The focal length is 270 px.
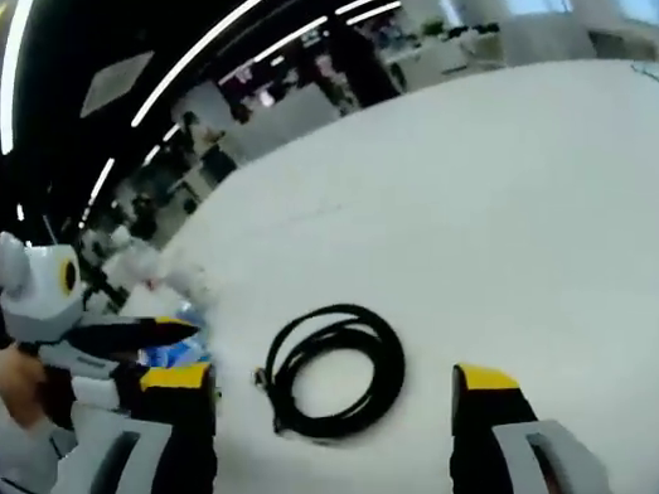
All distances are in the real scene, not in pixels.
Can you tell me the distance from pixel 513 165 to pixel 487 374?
11.40 inches

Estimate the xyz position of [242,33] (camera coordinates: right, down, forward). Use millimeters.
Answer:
(-1497, -3726, 3362)

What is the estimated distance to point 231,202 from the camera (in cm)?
75.5

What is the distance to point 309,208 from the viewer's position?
17.45 inches

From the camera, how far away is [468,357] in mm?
153

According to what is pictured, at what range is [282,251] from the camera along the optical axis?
381 millimetres

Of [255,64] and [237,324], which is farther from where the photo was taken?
[255,64]

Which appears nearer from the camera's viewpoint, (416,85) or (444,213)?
(444,213)

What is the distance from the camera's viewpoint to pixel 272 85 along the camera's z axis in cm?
316.5

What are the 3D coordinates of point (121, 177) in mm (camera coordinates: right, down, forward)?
(-3852, -1308, 3730)

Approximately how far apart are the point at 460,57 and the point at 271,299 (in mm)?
3785

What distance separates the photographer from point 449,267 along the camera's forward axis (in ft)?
0.71

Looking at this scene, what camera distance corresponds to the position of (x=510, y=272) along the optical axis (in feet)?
0.59

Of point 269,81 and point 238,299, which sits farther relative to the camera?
point 269,81

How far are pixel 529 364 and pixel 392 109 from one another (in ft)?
2.41

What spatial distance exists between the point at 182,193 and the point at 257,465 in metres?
5.12

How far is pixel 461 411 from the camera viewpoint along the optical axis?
0.236 feet
